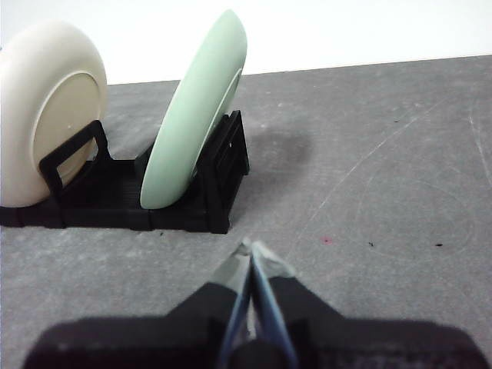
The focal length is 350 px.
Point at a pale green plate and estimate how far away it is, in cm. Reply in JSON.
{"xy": [202, 98], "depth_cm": 24.6}
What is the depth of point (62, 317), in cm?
26.9
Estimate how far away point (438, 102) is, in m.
0.512
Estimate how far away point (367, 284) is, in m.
0.261
